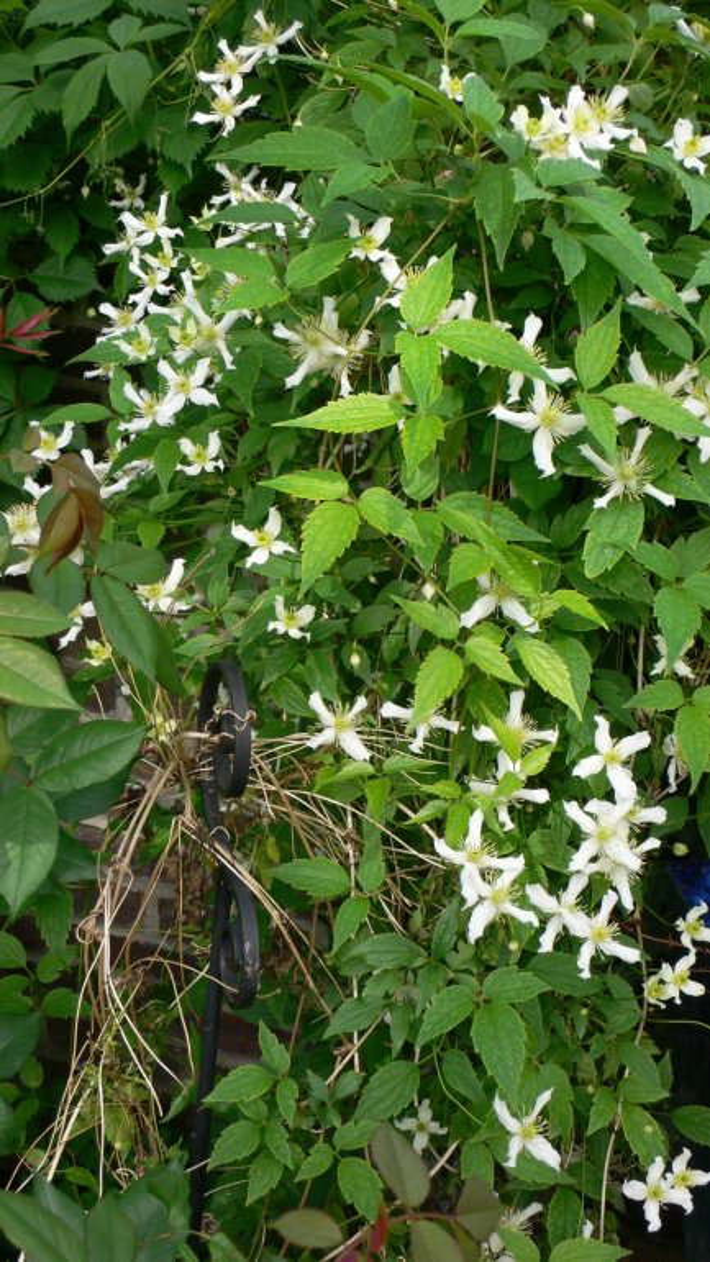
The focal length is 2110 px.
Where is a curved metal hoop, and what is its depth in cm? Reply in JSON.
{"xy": [230, 894], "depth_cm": 135.6}
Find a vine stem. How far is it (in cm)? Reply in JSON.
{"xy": [618, 1105], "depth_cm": 146.7}
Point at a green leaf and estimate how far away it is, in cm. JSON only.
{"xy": [299, 149], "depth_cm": 137.9}
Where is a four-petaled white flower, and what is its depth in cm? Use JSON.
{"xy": [543, 423], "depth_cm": 139.5}
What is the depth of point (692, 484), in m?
1.398
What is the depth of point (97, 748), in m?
1.236
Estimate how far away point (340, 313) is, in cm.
148.1
